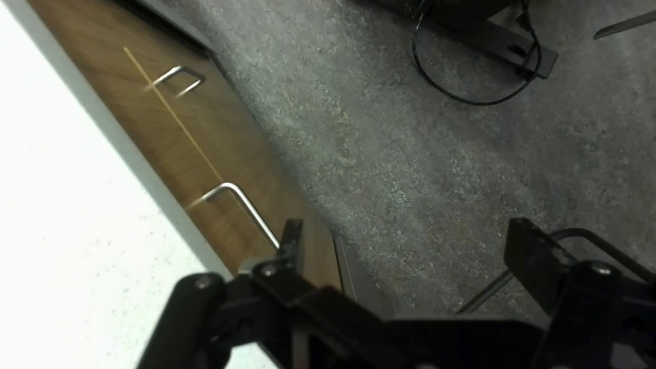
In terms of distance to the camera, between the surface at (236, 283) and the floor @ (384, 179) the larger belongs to the floor @ (384, 179).
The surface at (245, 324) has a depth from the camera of 11.5 cm.
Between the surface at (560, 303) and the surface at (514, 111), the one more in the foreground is the surface at (560, 303).
